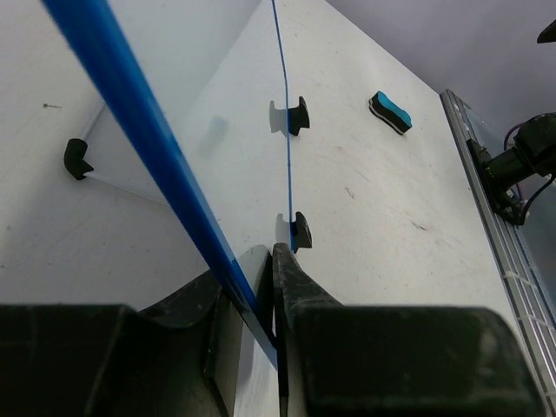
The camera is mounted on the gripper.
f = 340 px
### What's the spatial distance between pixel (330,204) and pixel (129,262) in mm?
198 mm

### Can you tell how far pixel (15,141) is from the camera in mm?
192 mm

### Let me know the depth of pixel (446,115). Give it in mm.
767 mm

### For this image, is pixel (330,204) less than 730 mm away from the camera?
Yes

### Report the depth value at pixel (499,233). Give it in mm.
551 mm

